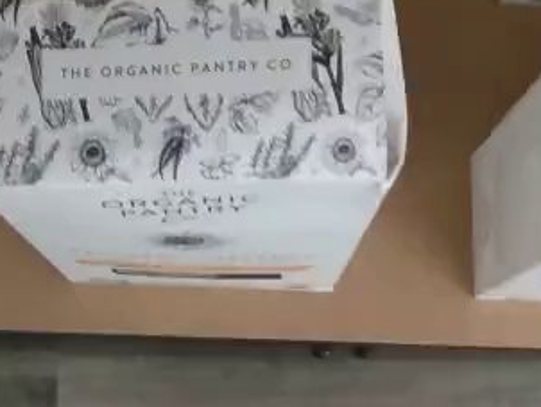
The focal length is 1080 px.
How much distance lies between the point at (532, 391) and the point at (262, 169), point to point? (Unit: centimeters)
29.4

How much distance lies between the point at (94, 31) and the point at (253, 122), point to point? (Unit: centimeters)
5.3

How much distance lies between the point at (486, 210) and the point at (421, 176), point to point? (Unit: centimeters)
4.3

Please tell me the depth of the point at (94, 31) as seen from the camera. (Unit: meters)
0.312

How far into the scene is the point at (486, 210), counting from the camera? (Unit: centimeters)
46.5

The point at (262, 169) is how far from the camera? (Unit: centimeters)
30.9

